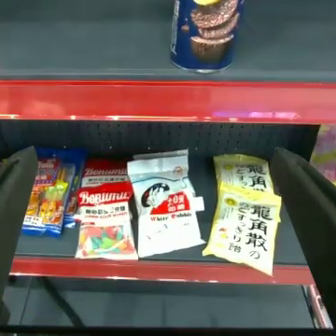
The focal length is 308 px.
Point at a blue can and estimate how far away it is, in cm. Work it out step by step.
Location: (206, 33)
Endpoints: (172, 32), (235, 36)
Span in pixels = sqrt((235 - 172)**2 + (36 - 32)**2) = 63 px
Real span ~ 6.0 cm
Distance = focal length * real span / span in pixels = 308 * 6.0 / 63 = 29.3 cm
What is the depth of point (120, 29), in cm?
39.4
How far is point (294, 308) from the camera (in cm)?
92.0
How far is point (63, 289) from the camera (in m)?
0.96
